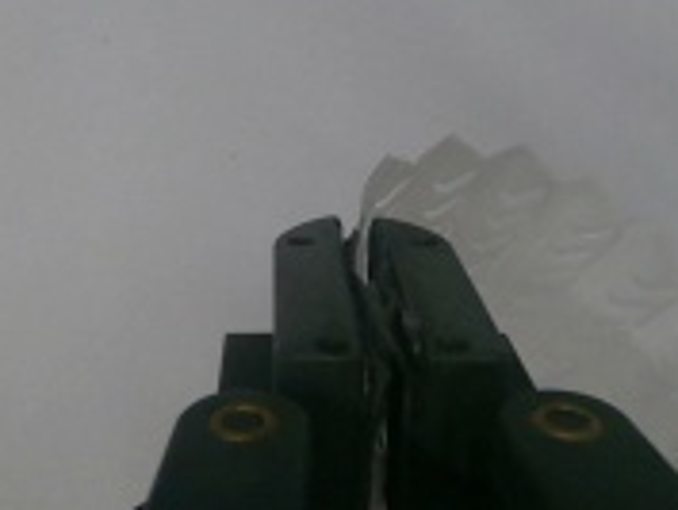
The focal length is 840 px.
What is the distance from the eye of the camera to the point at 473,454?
8.0 centimetres

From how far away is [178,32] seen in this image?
20.5 centimetres

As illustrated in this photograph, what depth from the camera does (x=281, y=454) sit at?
0.069 metres

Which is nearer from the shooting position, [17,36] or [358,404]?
[358,404]

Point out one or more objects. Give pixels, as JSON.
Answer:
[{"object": "shuttlecock", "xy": [626, 339]}]

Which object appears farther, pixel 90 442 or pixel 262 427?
pixel 90 442

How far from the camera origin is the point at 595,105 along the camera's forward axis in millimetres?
193

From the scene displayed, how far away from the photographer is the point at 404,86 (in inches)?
7.78

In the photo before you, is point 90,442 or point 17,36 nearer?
point 90,442

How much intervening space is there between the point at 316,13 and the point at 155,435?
0.107 metres

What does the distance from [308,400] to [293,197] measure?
0.118 m

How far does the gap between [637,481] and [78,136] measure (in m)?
0.168

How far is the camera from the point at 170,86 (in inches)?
7.97

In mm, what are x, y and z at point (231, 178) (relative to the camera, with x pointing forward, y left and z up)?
(196, 26, 18)

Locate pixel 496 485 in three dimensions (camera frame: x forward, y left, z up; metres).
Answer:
(0.073, -0.013, -0.020)

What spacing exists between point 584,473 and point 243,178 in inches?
5.52

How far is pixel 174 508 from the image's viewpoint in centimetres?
6.1

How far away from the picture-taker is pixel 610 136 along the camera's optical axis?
192 mm
